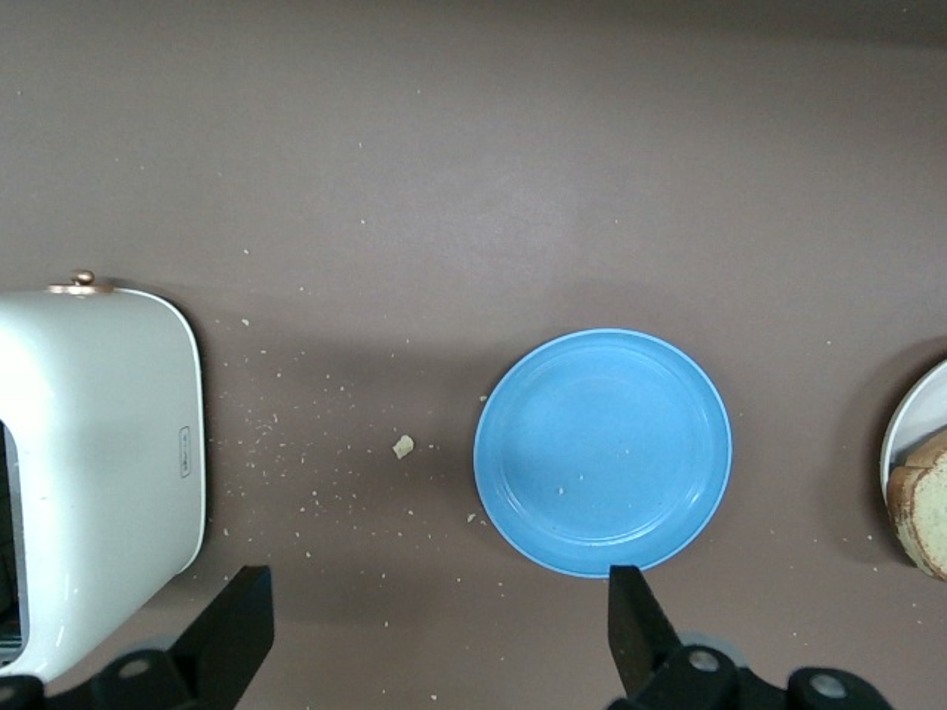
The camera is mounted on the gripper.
> Which sits nearest the claw tips: the toaster or the bread slice?
[1] the bread slice [2] the toaster
[2] the toaster
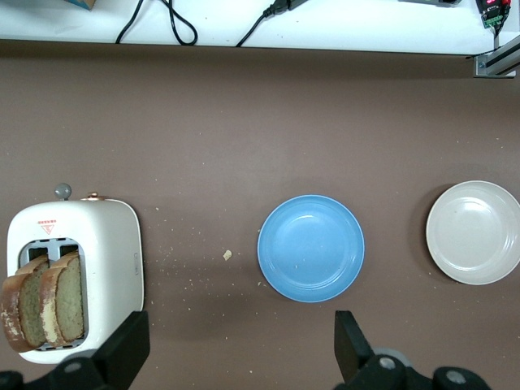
> Which sits nearest the claw tips: the white toaster or the blue plate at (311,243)?
[1] the white toaster [2] the blue plate
[1] the white toaster
